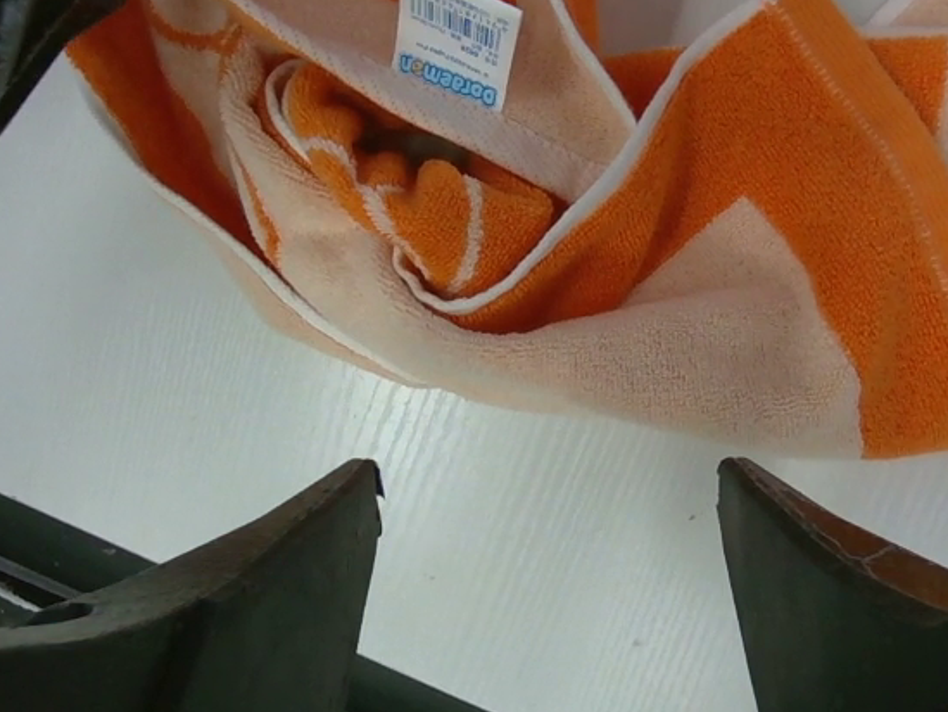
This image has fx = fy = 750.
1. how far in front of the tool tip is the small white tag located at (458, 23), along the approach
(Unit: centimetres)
12.4 centimetres from the fingertips.
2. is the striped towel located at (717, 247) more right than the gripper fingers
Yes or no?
Yes
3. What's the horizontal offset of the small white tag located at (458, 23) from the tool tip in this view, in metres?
0.025 metres left, more or less.
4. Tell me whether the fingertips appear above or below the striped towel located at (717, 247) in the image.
In the image, the fingertips are below the striped towel located at (717, 247).
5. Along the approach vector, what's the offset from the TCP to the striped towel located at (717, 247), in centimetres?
Approximately 10.4 centimetres.
